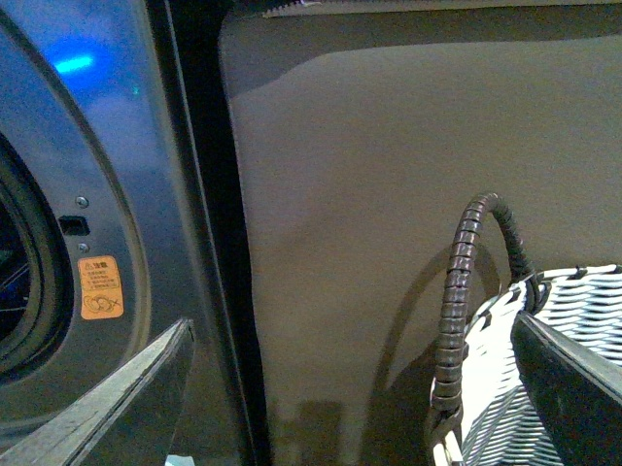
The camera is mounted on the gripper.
Input: Determine which is closer to the fingertips between the dark wrapped handle at <457, 292> and the white woven basket at <573, 311>.
Output: the dark wrapped handle
Input: Say whether the arm needs to shift left or right to align with the washing machine at <108, 175>.
Output: I'm going with left.
